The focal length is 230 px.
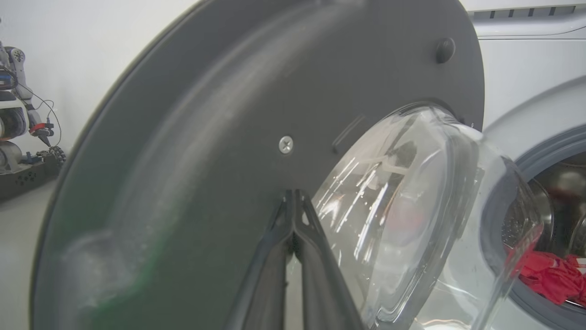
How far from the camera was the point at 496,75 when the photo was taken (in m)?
0.290

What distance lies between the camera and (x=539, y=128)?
0.284m

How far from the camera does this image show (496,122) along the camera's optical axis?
0.311 m

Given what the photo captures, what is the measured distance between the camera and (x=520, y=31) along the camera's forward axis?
0.881ft

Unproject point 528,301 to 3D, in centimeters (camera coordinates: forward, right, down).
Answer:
(33.2, 38.1, 22.5)

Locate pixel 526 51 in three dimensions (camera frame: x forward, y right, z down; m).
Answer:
(0.267, 0.303, -0.142)

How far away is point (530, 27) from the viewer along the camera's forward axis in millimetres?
261

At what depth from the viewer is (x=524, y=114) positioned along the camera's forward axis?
28.9 cm

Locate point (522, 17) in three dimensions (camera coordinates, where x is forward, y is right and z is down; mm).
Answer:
(265, 298, -187)

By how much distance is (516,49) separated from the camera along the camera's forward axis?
0.274 m

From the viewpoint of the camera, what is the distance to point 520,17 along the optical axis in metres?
0.266

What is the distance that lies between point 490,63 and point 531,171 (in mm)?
164

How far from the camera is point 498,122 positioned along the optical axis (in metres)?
0.311
